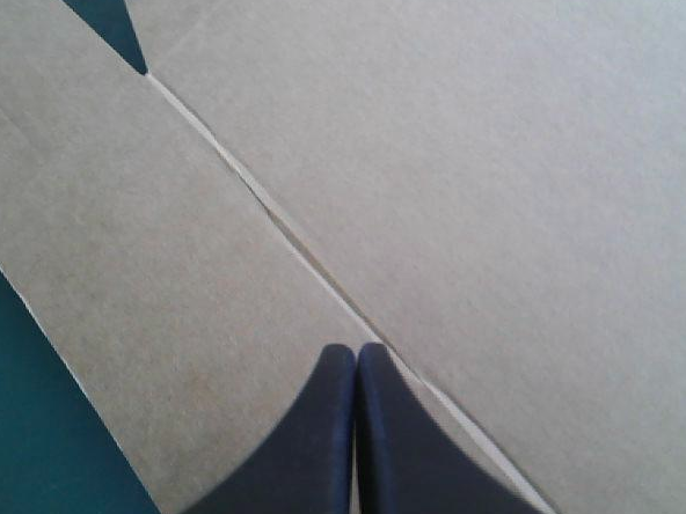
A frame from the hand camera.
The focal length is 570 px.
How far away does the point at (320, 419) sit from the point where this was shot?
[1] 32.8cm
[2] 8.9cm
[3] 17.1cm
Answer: 2
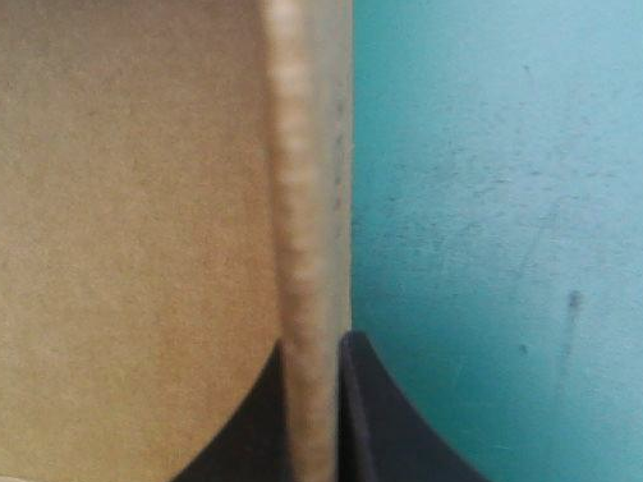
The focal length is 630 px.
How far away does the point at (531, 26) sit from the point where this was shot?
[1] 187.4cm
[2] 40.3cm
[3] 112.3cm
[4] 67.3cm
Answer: 2
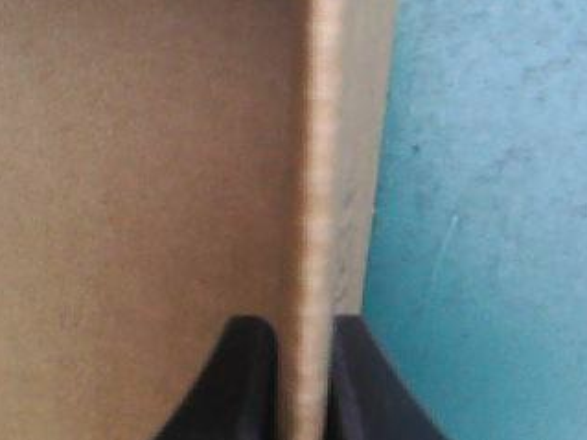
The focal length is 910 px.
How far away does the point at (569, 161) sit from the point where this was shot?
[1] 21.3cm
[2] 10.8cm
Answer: 1
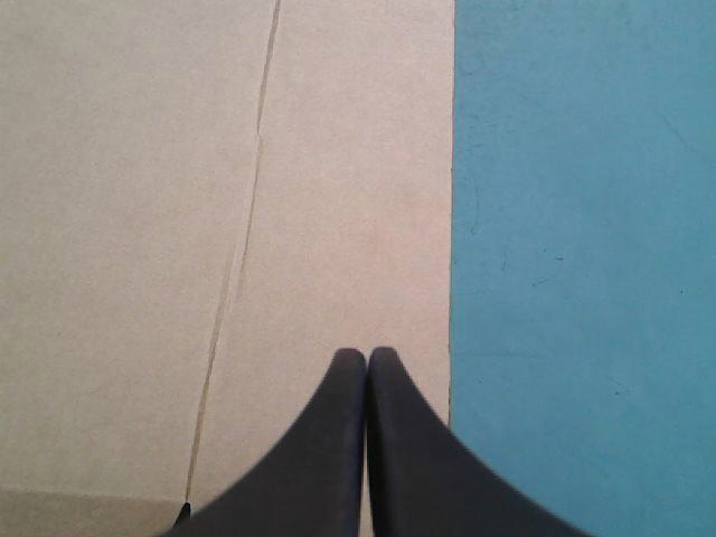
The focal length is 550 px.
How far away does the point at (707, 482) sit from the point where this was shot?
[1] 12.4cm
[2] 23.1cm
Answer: 2
